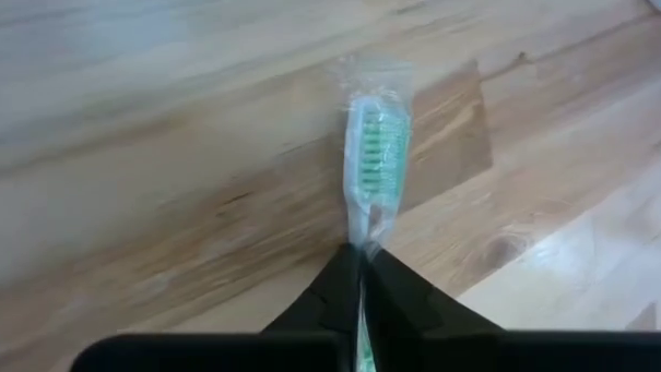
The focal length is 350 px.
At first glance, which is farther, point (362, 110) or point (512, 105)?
point (512, 105)

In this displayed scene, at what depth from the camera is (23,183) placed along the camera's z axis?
0.078m

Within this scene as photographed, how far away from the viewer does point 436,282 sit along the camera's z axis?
0.135 m

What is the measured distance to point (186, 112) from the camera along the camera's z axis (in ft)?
0.296

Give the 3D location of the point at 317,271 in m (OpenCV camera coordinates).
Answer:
(-0.004, 0.027, 0.113)

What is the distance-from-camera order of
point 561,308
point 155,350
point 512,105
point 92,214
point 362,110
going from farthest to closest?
point 561,308 → point 512,105 → point 362,110 → point 92,214 → point 155,350

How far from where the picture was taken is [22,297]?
0.081 metres

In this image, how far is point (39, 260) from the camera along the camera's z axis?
0.081m

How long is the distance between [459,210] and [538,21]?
0.263ft

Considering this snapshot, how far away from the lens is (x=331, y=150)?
109mm

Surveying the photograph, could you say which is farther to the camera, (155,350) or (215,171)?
(215,171)

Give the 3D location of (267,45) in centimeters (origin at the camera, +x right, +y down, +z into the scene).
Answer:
(-1.7, -3.8, 9.6)

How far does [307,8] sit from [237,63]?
2.6 cm

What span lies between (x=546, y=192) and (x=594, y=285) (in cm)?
7.0

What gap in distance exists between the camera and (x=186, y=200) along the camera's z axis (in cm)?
9.3

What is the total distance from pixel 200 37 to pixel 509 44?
11.1cm

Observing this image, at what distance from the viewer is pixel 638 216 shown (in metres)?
0.189

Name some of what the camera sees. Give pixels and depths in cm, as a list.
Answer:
- wrapped green toothbrush (376,142): 11.1 cm
